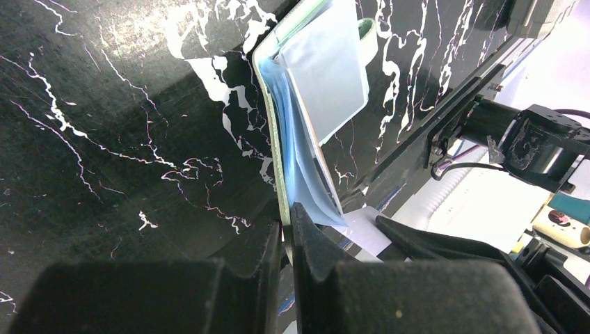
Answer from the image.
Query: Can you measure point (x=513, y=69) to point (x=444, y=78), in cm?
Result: Approximately 28.1 cm.
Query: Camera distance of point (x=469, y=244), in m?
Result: It's about 0.201 m away.
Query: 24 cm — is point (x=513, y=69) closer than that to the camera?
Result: No.
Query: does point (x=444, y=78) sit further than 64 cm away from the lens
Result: No.
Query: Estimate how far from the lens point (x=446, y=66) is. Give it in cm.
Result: 32.6 cm.
